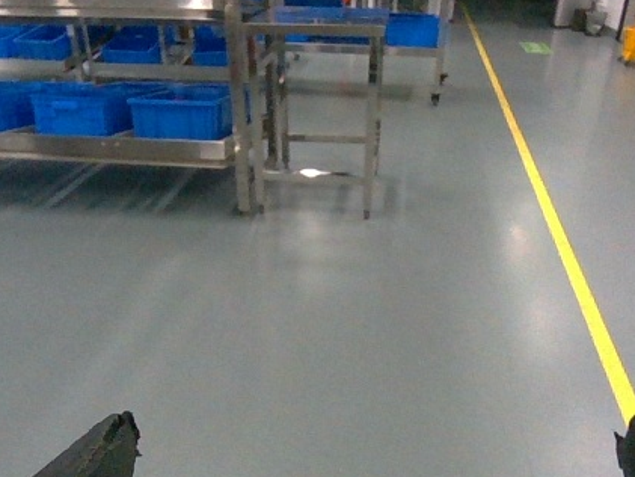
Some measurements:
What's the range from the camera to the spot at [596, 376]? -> I'd say 1.67 meters.
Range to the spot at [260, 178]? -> It's 2.61 meters away.
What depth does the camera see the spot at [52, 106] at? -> About 2.50 meters.
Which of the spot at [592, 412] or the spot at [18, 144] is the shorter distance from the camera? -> The spot at [592, 412], I think.
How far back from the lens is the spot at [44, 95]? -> That's 2.49 meters.
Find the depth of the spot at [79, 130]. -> 2.51 meters from the camera.
